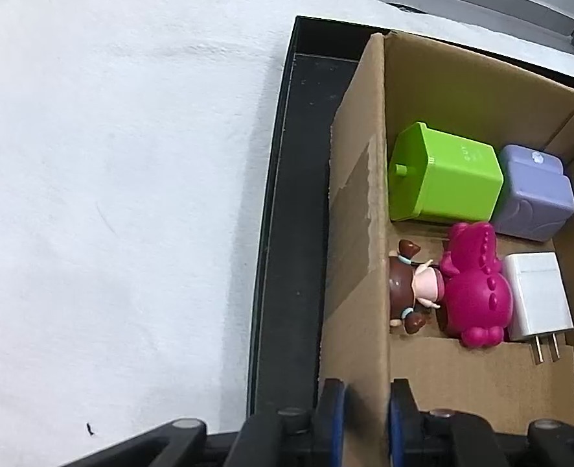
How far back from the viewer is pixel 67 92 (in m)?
0.31

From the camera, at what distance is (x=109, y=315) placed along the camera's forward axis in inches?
9.38

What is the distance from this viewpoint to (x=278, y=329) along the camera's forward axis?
0.24 meters

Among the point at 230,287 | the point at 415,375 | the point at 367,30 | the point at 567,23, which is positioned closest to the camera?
the point at 415,375

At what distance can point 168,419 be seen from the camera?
0.709 ft

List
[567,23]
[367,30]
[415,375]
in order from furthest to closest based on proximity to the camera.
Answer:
[567,23], [367,30], [415,375]

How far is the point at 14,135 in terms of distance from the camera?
0.29 meters

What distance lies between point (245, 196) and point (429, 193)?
0.11 meters

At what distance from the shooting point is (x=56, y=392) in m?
0.21

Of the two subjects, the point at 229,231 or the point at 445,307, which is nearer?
the point at 445,307

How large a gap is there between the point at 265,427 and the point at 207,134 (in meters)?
0.24

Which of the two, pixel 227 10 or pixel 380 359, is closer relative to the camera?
pixel 380 359

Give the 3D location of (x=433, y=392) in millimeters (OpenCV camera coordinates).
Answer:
(73, 80, 226)

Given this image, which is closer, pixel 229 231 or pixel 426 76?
pixel 426 76

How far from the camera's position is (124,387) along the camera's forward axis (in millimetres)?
221

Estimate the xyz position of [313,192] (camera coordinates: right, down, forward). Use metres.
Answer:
(0.015, -0.025, 0.289)

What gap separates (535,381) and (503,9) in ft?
4.79

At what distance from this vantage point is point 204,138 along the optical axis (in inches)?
11.90

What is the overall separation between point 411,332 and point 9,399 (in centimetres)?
21.1

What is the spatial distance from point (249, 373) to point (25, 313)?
13.0 centimetres

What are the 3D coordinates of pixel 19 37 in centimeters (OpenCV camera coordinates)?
(-23.1, -16.6, 33.6)

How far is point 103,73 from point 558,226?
1.079ft

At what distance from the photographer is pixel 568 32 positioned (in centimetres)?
133.6
